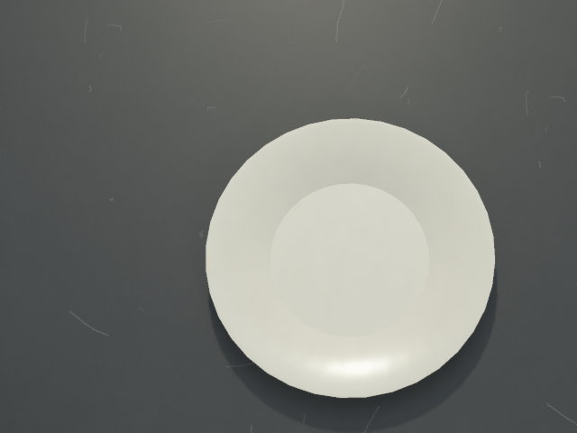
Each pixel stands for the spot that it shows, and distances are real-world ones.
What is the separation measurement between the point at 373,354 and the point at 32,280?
18.8 cm

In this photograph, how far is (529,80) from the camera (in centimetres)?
62.6

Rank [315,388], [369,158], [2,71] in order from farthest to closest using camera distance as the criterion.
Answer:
[2,71], [369,158], [315,388]

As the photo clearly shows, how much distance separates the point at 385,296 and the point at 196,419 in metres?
0.117

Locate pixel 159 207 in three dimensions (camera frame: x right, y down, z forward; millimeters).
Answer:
(-71, -5, 618)

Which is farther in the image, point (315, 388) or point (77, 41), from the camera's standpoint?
point (77, 41)

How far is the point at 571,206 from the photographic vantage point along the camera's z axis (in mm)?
603

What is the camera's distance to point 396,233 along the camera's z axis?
0.601 meters

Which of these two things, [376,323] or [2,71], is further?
[2,71]

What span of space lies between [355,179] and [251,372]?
0.384 feet

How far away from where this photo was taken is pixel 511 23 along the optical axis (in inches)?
25.07

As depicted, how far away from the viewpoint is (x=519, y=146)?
2.017 feet

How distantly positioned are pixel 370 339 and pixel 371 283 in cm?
3.0

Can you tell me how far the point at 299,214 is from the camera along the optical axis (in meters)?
0.607

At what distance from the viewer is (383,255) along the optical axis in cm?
59.8

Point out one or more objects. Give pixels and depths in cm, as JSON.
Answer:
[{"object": "plate", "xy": [350, 258], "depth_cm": 59.8}]

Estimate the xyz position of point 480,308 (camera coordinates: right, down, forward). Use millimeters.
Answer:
(97, 47, 574)

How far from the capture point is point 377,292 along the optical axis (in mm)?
592
